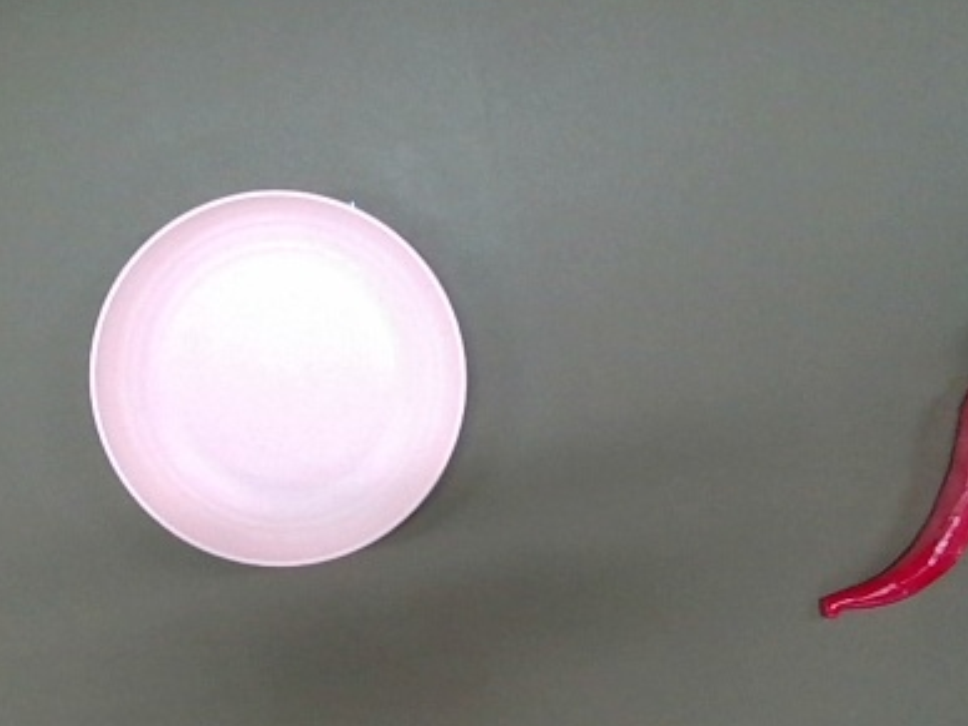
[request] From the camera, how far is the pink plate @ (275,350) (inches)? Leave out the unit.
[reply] 20.6
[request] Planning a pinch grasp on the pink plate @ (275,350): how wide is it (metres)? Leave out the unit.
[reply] 0.196
